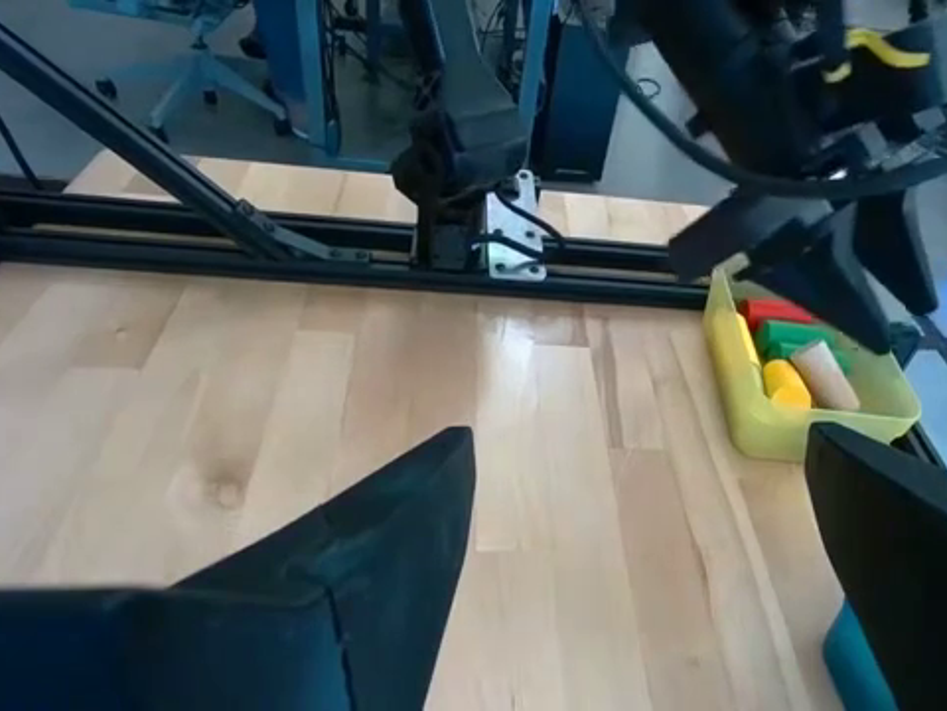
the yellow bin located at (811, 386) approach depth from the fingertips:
37.3 centimeters
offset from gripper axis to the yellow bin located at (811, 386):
18.2 centimeters right and 15.0 centimeters down
